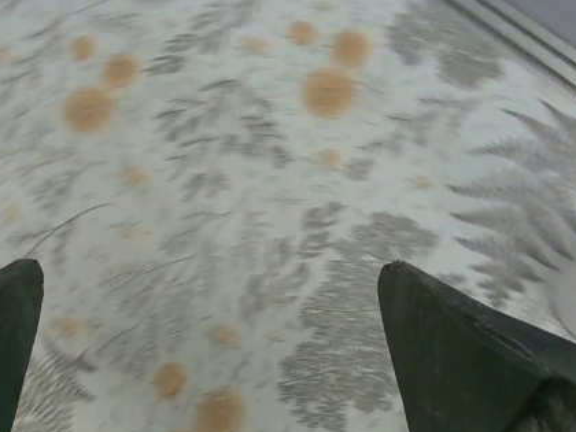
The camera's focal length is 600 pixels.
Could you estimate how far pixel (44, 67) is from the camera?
44.7 centimeters from the camera.
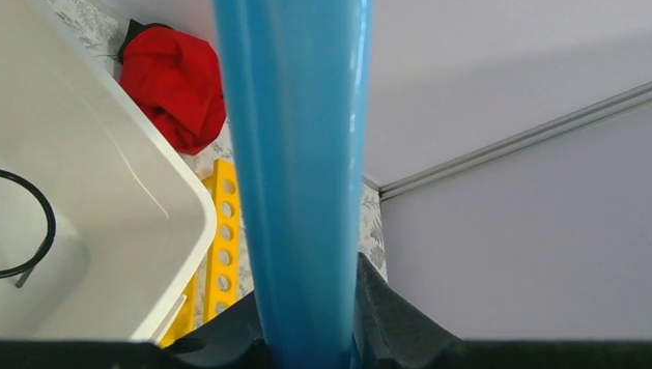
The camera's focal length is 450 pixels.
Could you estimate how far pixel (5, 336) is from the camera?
41.1 centimeters from the camera.
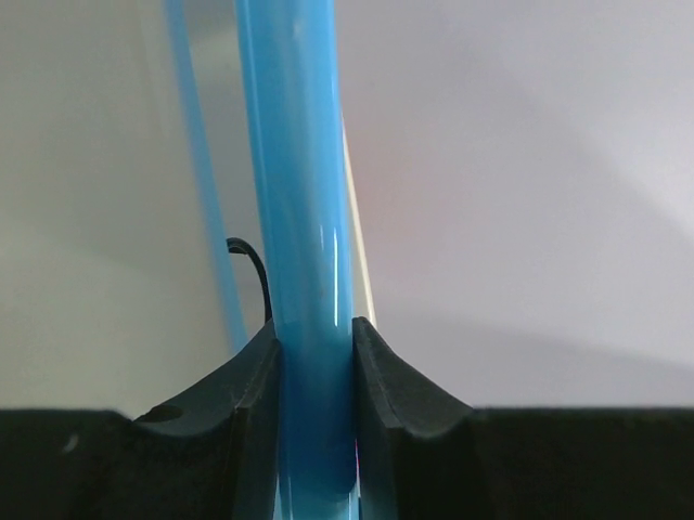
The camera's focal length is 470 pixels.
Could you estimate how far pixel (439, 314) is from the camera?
87.3 centimeters from the camera.
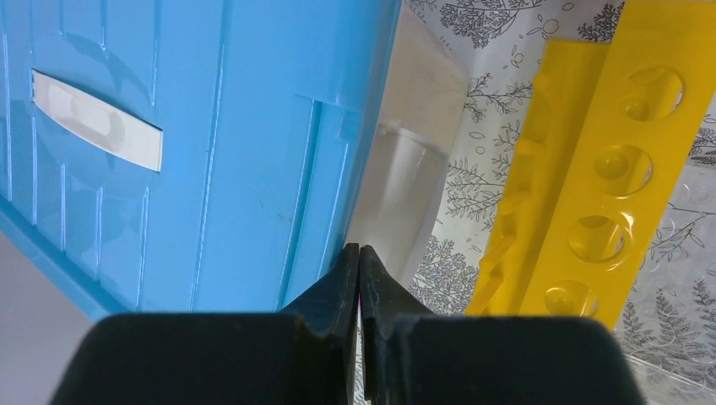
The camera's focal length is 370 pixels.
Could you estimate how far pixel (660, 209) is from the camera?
14.9 centimeters from the camera.
